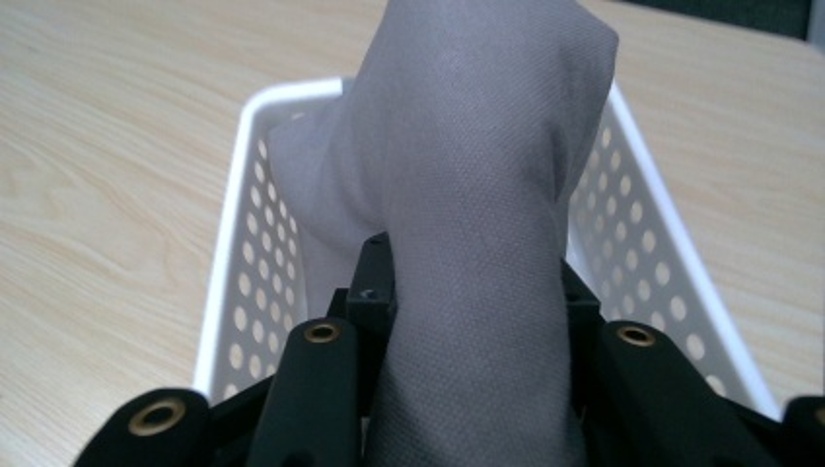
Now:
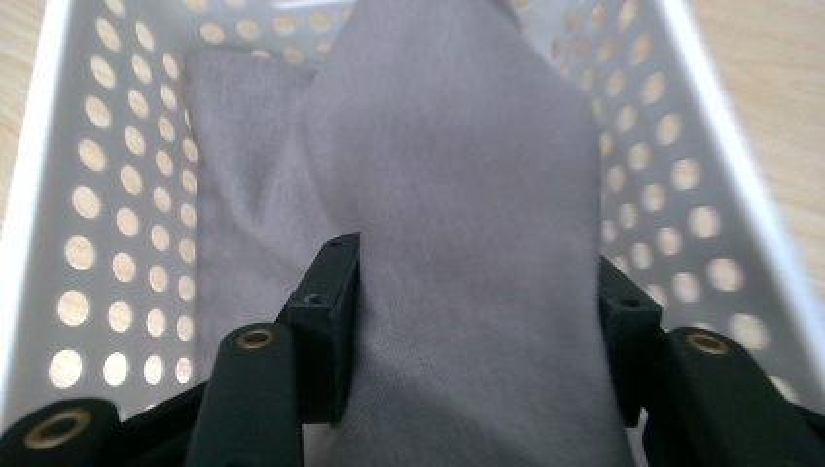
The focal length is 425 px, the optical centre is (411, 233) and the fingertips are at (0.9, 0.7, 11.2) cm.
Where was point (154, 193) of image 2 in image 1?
[273, 278]
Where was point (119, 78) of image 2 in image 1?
[263, 200]
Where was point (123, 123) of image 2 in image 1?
[262, 231]
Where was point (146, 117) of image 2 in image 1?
[273, 226]
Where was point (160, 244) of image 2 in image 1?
[275, 315]
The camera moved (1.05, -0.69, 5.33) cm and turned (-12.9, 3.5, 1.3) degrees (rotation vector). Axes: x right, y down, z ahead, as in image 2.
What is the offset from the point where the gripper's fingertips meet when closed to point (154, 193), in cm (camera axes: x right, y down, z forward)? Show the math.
Same point in image 1: (273, 278)
Lens distortion: small
With the camera's turn undone = (273, 278) rotated by (12.9, -3.5, -1.3) degrees = (243, 185)
Disparity in x = 243 - 154 = 89 px
Pixels from centre = 243 - 411 = -168 px
Depth = (focal length × move right - pixels from centre × move ahead) / disparity = (425 × 1.05 - (-168) × 5.33) / 89 = (446.25 - (-895.44)) / 89 = 1341.69 / 89 = 15.1 cm
Right of the camera = (x - centre x) × depth / focal length = (154 - 411) × 15.1 / 425 = -9.1 cm
Down from the camera = (y - centre y) × depth / focal length = (193 - 233) × 15.1 / 425 = -1.4 cm
From the fingertips = (right, down, depth) - fingertips = (-9.1, -1.4, 15.1) - (0.9, 0.7, 11.2) = (-10.0, -2.1, 3.9) cm
Is that point where the fingertips would close? no
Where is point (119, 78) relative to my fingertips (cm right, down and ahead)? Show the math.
Same point in image 1: (263, 200)
Lens distortion: small
With the camera's turn undone = (263, 200) rotated by (12.9, -3.5, -1.3) degrees = (224, 102)
Disparity in x = 224 - 119 = 105 px
Pixels from centre = 224 - 411 = -187 px
Depth = (focal length × move right - pixels from centre × move ahead) / disparity = (425 × 1.05 - (-187) × 5.33) / 105 = (446.25 - (-996.71)) / 105 = 1442.96 / 105 = 13.7 cm
Right of the camera = (x - centre x) × depth / focal length = (119 - 411) × 13.7 / 425 = -9.4 cm
Down from the camera = (y - centre y) × depth / focal length = (78 - 233) × 13.7 / 425 = -5.0 cm
From the fingertips = (right, down, depth) - fingertips = (-9.4, -5.0, 13.7) - (0.9, 0.7, 11.2) = (-10.3, -5.7, 2.5) cm
Is that point where the fingertips would close? no
